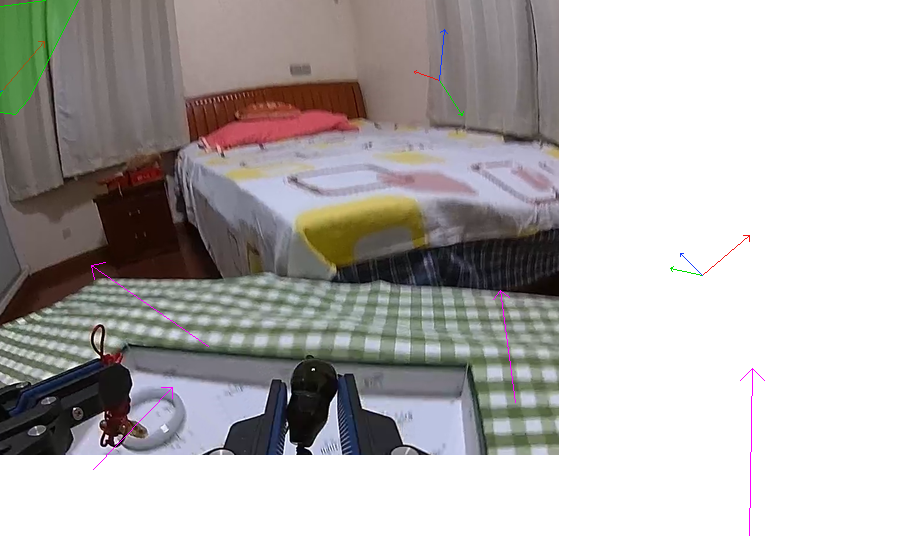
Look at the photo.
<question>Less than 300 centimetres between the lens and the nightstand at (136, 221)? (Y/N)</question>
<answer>Y</answer>
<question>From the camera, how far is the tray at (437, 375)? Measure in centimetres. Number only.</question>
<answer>24.0</answer>
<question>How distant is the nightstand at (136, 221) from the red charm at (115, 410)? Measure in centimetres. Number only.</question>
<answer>211.2</answer>
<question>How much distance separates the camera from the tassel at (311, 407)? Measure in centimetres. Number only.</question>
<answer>10.5</answer>
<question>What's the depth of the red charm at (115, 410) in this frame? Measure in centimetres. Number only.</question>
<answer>13.5</answer>
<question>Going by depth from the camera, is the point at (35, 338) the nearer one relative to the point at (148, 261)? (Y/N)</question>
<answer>Y</answer>
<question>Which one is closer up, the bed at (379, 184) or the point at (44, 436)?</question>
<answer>point at (44, 436)</answer>
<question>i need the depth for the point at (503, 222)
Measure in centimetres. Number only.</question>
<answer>62.7</answer>
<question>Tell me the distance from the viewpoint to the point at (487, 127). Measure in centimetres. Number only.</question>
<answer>155.6</answer>
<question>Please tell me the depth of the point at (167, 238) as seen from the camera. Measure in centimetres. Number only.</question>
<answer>218.2</answer>
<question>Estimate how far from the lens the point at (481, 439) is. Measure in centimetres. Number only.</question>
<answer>16.5</answer>
